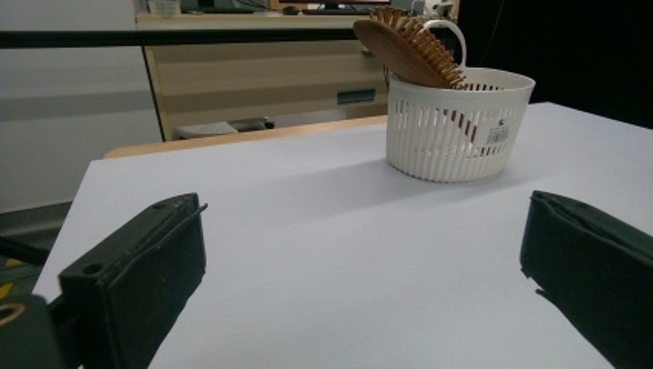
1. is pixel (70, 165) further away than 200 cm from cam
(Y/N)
N.
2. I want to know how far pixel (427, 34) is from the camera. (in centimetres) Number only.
30.3
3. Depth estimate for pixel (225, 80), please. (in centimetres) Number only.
139.3
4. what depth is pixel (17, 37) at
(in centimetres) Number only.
83.7
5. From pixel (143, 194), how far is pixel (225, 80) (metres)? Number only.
1.177
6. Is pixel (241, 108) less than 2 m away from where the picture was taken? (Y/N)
Y.
